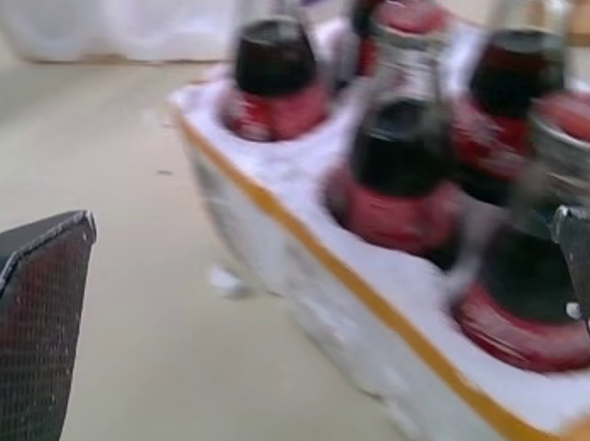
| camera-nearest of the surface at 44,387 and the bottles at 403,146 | The surface at 44,387 |
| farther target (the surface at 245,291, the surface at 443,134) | The surface at 245,291 |
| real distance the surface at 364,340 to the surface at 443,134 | 9cm |
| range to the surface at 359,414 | 33cm |
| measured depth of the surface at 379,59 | 25cm |
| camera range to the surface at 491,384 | 23cm |
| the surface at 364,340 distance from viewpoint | 29cm |
